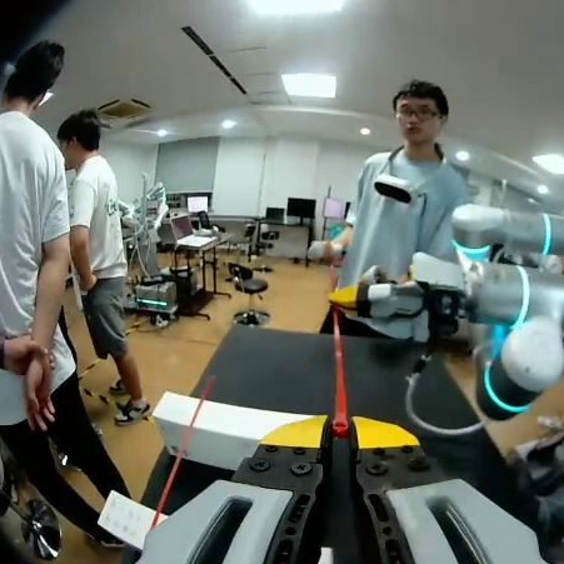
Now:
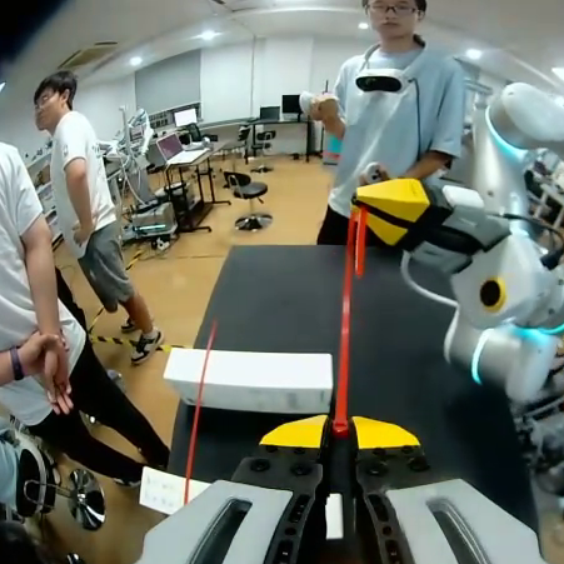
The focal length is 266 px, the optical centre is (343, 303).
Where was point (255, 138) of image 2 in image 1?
[260, 236]
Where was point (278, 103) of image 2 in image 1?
[283, 205]
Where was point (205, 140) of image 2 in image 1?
[214, 229]
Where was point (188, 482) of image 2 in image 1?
[157, 515]
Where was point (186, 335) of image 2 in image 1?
hidden
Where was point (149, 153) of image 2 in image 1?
[161, 230]
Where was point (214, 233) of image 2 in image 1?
[212, 322]
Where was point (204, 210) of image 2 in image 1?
[205, 299]
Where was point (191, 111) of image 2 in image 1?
[204, 200]
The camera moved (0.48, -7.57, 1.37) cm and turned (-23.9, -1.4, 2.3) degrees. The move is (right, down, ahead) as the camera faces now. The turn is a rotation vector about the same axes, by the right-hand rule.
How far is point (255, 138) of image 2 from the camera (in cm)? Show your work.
Match in image 1: (260, 236)
Lens distortion: too large to triangulate
Depth ~ 311.0 cm
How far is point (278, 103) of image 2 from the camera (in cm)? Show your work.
Match in image 1: (283, 205)
Lens distortion: too large to triangulate
Depth ~ 359.8 cm
